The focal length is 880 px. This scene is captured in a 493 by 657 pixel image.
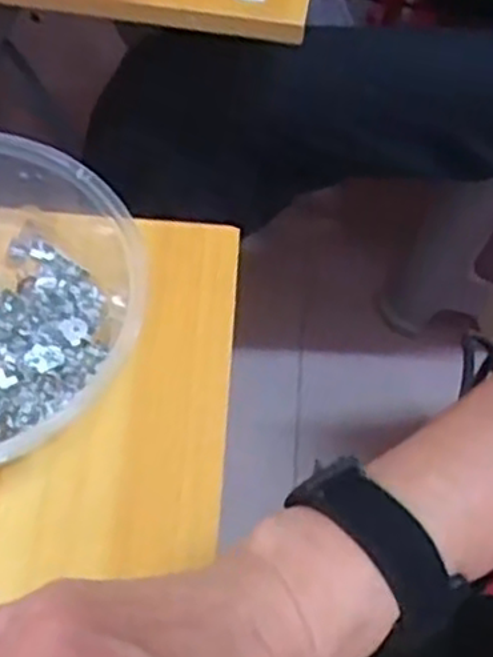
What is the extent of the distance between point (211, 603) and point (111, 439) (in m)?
0.13

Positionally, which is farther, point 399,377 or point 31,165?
point 399,377

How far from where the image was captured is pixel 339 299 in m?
1.14

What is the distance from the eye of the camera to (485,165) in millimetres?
719

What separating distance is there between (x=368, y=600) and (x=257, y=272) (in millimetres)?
887

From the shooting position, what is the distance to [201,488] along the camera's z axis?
37.0 cm

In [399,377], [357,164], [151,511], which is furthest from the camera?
[399,377]

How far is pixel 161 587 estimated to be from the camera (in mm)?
265

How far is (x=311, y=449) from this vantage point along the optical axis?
93.9 centimetres

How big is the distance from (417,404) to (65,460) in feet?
2.11

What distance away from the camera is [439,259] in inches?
42.03

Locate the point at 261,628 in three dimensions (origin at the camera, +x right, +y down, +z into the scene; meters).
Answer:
(0.004, 0.089, 0.258)

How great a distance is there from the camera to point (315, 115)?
0.68 metres

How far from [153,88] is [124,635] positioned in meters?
0.51

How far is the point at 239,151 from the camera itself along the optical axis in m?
0.71

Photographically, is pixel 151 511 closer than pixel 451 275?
Yes

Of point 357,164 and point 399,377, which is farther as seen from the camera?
point 399,377

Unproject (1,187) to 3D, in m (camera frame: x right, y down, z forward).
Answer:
(-0.125, -0.072, 0.439)

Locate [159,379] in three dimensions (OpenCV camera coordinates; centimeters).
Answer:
(-4.1, 2.4, 40.1)

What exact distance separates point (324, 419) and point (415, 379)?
0.362 feet

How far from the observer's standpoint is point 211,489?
0.37m

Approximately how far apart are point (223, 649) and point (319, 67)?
511 mm

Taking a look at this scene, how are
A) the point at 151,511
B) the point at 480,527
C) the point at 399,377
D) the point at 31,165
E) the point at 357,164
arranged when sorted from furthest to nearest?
the point at 399,377 → the point at 357,164 → the point at 31,165 → the point at 151,511 → the point at 480,527
